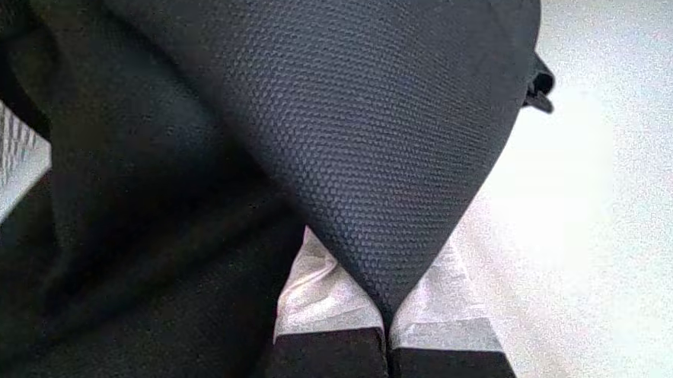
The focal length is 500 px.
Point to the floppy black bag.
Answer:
(327,58)

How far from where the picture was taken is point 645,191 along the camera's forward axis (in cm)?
60.3

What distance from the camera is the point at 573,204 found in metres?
0.688

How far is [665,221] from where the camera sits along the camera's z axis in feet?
1.924

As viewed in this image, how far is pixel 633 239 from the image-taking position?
61.3cm

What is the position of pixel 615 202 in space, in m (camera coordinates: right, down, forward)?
(0.351, 0.017, 0.630)

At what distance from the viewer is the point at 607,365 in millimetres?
636

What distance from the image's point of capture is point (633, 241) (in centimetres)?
61.3

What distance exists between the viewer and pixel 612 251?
2.084 feet

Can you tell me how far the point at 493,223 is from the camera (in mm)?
821

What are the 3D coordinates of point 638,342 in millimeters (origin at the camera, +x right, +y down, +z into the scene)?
(366, 187, 608)
